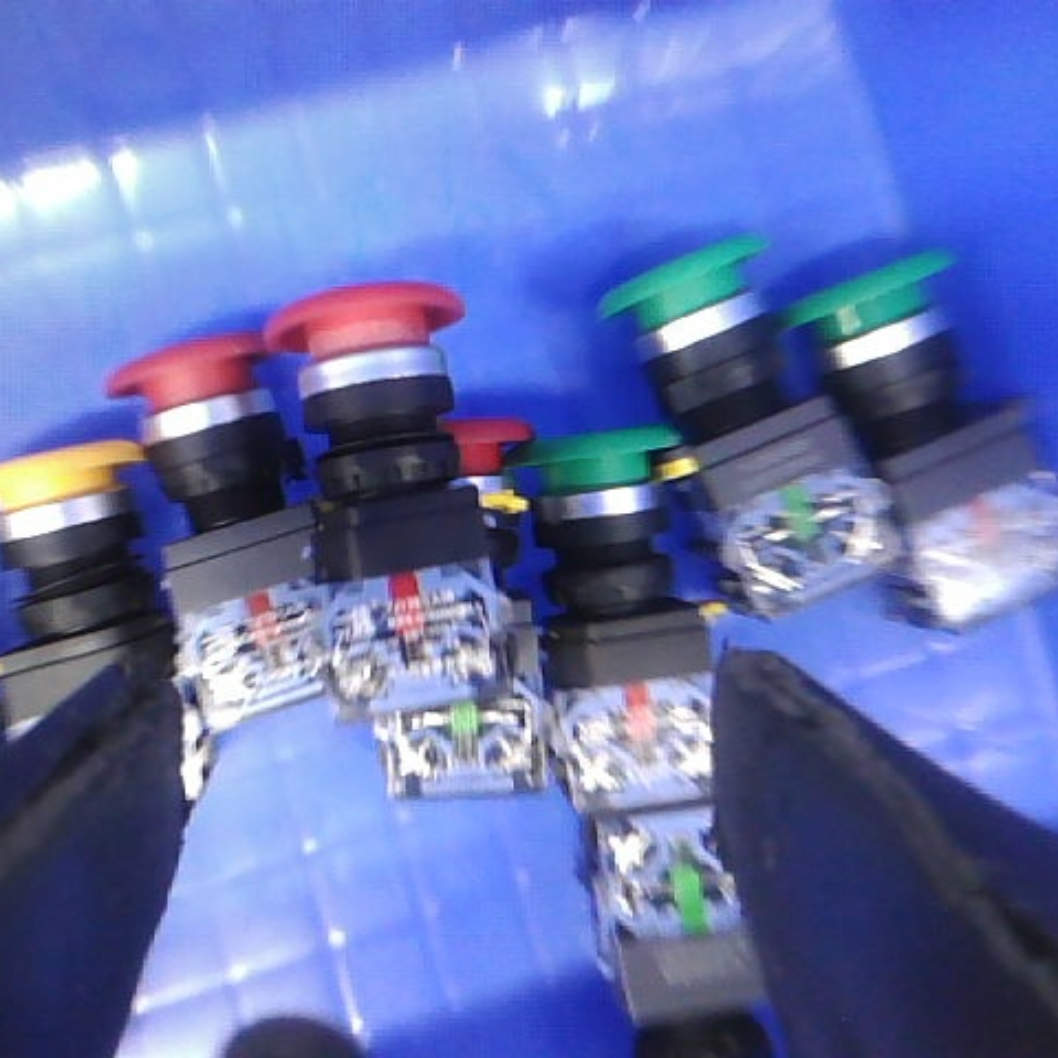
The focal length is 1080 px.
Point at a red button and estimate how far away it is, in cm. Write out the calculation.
Location: (360, 318)
Edges: (264, 333), (460, 304)
Apparent size = √((460 - 264)² + (333 - 304)²) = 198 px
True size ≈ 3.8 cm
Distance = focal length · true size / apparent size = 1080 · 3.8 / 198 = 20.7 cm
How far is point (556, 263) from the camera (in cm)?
25.4
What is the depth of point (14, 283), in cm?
24.3
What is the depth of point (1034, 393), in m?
0.233
